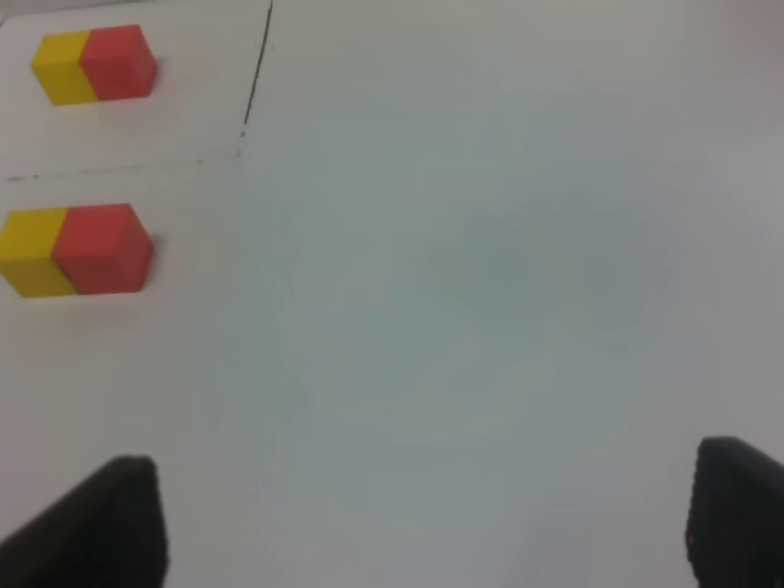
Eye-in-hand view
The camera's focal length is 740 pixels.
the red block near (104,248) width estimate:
2 inches.
